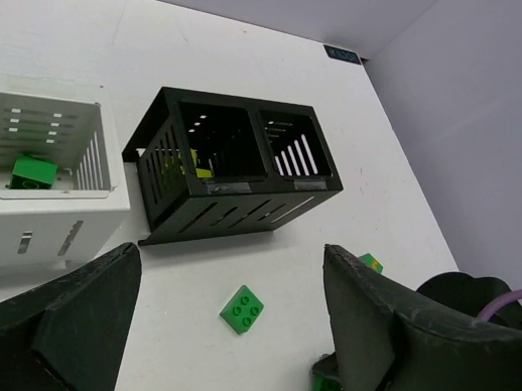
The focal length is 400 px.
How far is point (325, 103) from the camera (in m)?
0.717
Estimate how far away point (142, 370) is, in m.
0.368
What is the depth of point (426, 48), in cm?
80.5
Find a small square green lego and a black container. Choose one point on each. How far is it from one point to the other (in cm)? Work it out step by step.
Small square green lego: at (244, 309), depth ~ 43.2 cm
Black container: at (230, 164), depth ~ 42.6 cm
Offset across the image ~ 15.8 cm
Depth offset = 43.2 - 42.6 = 0.6 cm
Distance = sqrt(offset across the image**2 + depth offset**2) = sqrt(15.8**2 + 0.6**2) = 15.8 cm
